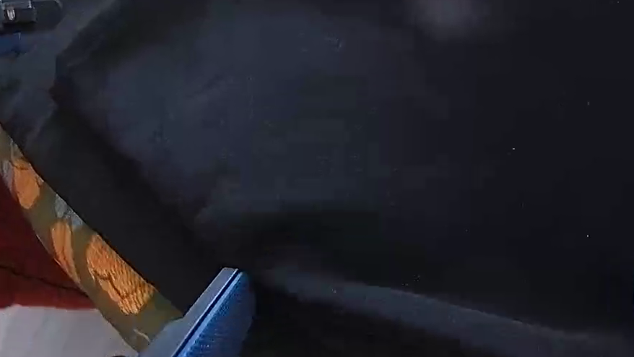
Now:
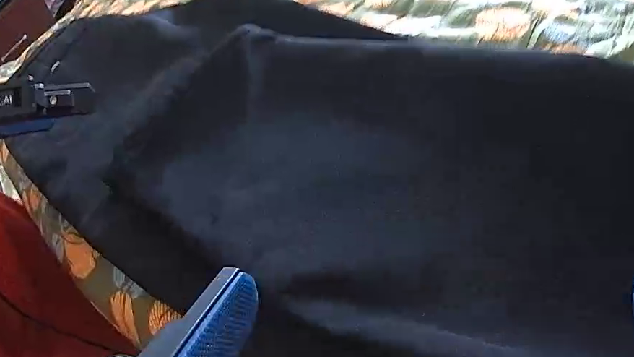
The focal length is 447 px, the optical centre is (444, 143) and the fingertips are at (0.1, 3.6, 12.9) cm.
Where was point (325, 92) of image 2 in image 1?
out of view
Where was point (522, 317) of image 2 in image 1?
[533, 279]
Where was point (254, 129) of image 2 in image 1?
[220, 30]
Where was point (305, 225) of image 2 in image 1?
[271, 147]
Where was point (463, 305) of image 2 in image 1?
[460, 260]
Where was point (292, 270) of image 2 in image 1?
[251, 206]
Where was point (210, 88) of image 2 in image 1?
out of view
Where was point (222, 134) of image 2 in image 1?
[182, 36]
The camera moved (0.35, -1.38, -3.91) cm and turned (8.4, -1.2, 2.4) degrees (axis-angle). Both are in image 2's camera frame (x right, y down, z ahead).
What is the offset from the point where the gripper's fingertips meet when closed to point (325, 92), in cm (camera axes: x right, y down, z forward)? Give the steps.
Match in image 1: out of view, so can't triangulate
Depth: about 21.2 cm
Right of the camera: about -5.8 cm
Down from the camera: about -2.5 cm
From the fingertips = (right, down, depth) - fingertips = (-5.8, -2.5, 21.2) - (0.1, 3.6, 12.9) = (-5.9, -6.1, 8.3) cm
Between the fingers? no
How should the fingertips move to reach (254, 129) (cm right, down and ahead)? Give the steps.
Match in image 1: (220, 30)
Lens distortion: too large to triangulate
Depth: about 20.5 cm
Right of the camera: about -9.3 cm
Down from the camera: about -0.7 cm
From the fingertips = (right, down, depth) - fingertips = (-9.3, -0.7, 20.5) - (0.1, 3.6, 12.9) = (-9.4, -4.3, 7.6) cm
Between the fingers? no
